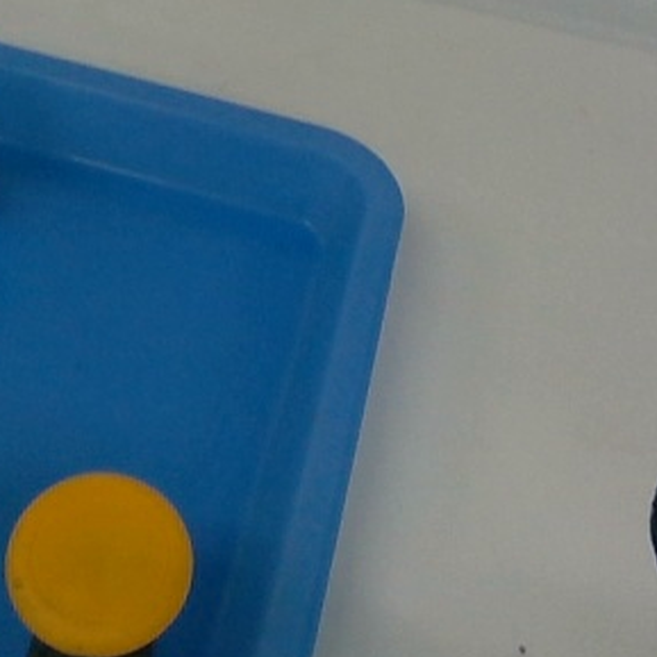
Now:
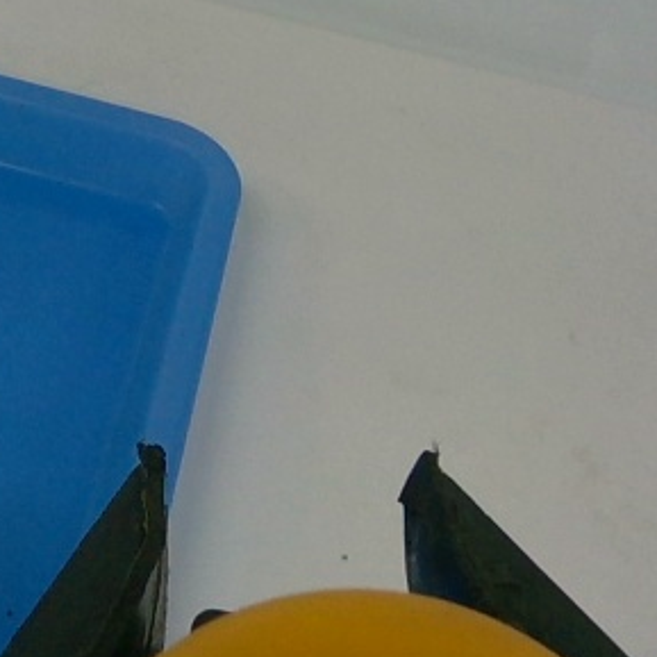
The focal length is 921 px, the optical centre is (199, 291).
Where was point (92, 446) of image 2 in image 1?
[233, 503]
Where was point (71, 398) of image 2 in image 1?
[210, 446]
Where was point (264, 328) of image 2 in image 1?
[427, 367]
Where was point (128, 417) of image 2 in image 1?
[276, 473]
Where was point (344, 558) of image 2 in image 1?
[524, 650]
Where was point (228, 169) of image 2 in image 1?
[388, 185]
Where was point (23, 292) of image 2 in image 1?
[159, 321]
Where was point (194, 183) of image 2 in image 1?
[349, 199]
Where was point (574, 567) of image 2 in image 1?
out of view
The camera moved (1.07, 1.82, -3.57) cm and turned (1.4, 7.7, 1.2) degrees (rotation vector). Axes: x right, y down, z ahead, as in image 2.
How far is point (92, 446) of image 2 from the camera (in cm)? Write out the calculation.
Match in image 1: (233, 503)
Lens distortion: small
With the camera's turn undone = (233, 503) rotated by (-1.4, -7.7, -1.2) degrees = (113, 528)
Shift in y = 528 - 446 = 82 px
Pixels from centre = 528 - 291 = 237 px
Depth = (focal length * move down - pixels from centre * move ahead) / shift = (921 * 1.82 - 237 * (-3.57)) / 82 = (1676.22 - (-846.09)) / 82 = 2522.31 / 82 = 30.8 cm
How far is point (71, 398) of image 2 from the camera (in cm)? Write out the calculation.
Match in image 1: (210, 446)
Lens distortion: small
With the camera's turn undone = (210, 446) rotated by (-1.4, -7.7, -1.2) degrees = (89, 472)
Shift in y = 472 - 398 = 74 px
Pixels from centre = 472 - 291 = 181 px
Depth = (focal length * move down - pixels from centre * move ahead) / shift = (921 * 1.82 - 181 * (-3.57)) / 74 = (1676.22 - (-646.17)) / 74 = 2322.39 / 74 = 31.4 cm
